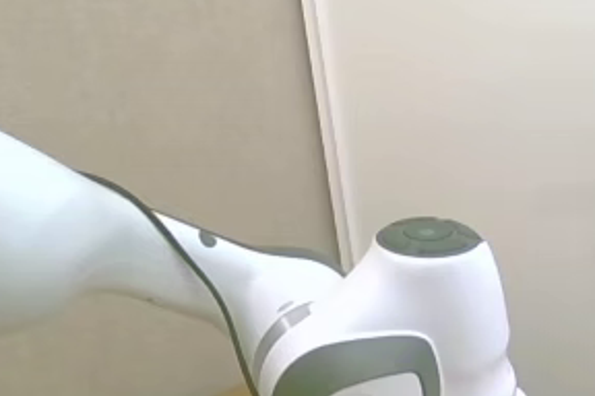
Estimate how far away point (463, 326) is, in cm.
51.7
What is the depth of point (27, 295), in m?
0.405
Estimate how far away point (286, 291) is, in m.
0.555
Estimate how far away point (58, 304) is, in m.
0.436
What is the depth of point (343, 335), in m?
0.498
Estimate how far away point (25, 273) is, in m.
0.396
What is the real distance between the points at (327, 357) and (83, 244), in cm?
15.3
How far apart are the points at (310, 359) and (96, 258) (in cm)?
13.6
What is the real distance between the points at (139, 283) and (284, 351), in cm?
11.4
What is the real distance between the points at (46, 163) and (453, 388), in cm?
28.3
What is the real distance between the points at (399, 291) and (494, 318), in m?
0.070
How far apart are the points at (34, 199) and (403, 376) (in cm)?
23.1
